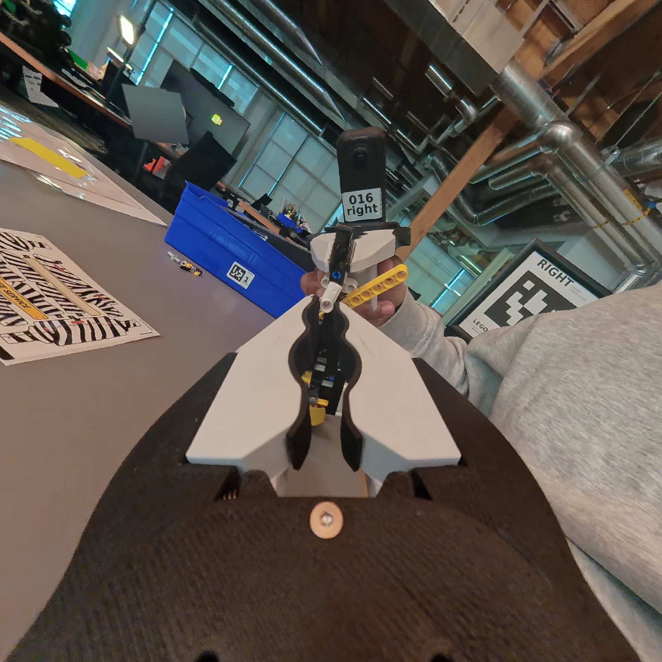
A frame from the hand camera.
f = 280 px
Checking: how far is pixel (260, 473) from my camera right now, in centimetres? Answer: I'd estimate 6.0 cm.
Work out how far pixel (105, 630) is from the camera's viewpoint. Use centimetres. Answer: Approximately 3.8 cm.
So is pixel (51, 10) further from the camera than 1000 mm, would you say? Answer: yes
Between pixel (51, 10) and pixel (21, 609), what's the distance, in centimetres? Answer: It's about 277.2 cm.
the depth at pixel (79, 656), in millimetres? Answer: The depth is 37 mm.
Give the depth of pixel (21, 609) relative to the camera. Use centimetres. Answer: 9.0 cm.
